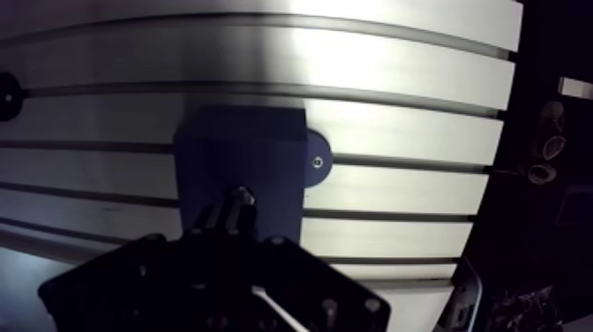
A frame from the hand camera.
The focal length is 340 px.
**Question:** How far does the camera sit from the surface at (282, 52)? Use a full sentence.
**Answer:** The surface at (282, 52) is at a depth of 22.1 cm.

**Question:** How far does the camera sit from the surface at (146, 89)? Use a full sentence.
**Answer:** The surface at (146, 89) is at a depth of 23.8 cm.

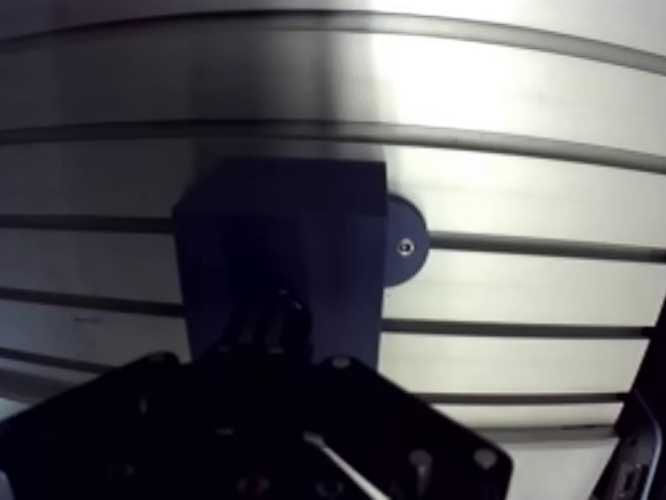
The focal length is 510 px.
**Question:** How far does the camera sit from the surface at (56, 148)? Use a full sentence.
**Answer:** The surface at (56, 148) is at a depth of 23.5 cm.

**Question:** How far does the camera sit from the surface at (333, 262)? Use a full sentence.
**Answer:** The surface at (333, 262) is at a depth of 17.3 cm.

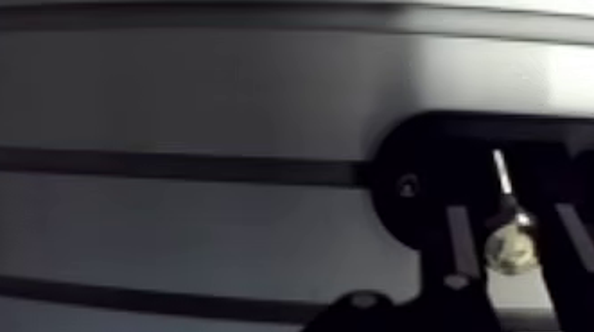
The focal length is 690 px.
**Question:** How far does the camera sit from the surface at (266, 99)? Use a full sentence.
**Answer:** The surface at (266, 99) is at a depth of 21.7 cm.

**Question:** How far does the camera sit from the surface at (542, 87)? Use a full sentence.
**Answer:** The surface at (542, 87) is at a depth of 20.4 cm.

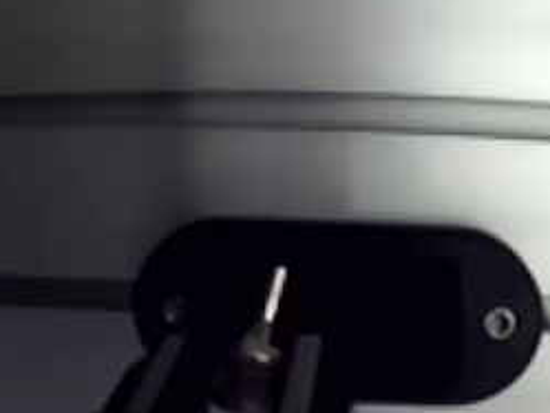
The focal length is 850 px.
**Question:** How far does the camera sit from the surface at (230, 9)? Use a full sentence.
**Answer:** The surface at (230, 9) is at a depth of 21.1 cm.

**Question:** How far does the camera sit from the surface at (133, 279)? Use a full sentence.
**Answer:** The surface at (133, 279) is at a depth of 22.6 cm.

